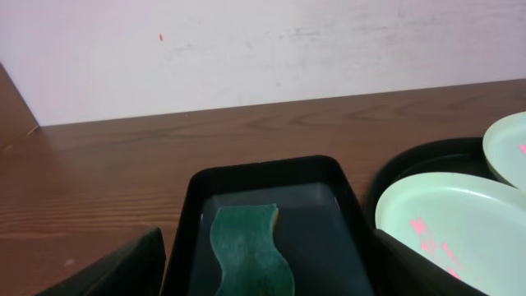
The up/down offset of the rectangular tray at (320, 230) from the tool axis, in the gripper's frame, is 0.139 metres down.
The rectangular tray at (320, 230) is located 0.217 metres from the end effector's fingertips.
